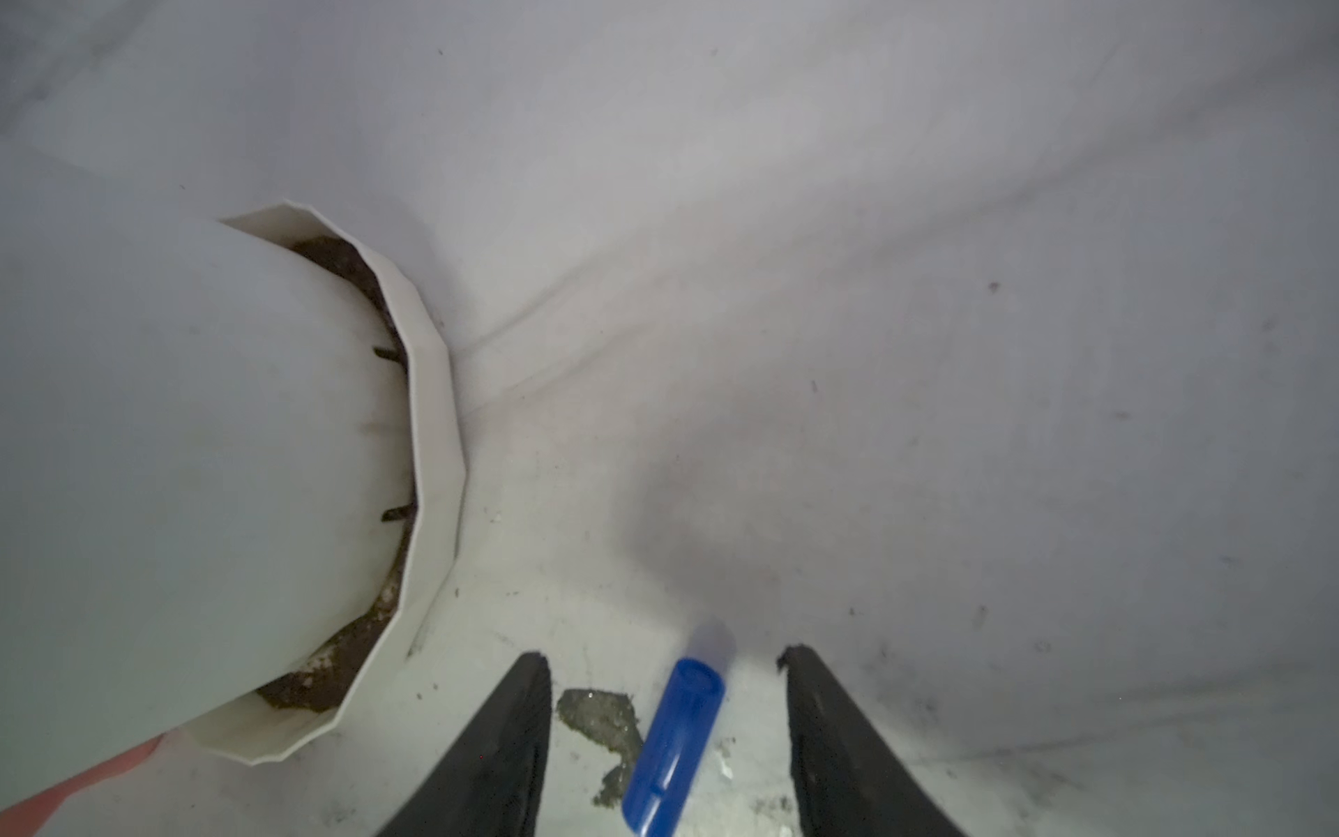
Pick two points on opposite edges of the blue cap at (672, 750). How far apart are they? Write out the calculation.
Real span ≈ 1.3 cm
Edge pixels: (646, 740), (699, 760)
Apparent span = √((699 - 646)² + (760 - 740)²) = 57 px
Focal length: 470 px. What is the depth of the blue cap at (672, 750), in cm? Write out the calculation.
Depth = focal length × real span / apparent span = 470 × 1.3 / 57 = 10.7 cm
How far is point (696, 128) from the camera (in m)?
0.122
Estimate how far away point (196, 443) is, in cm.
9.2
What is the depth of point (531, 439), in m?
0.135
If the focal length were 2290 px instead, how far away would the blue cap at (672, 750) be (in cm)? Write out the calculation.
Depth = focal length × real span / apparent span = 2290 × 1.3 / 57 = 52.2 cm
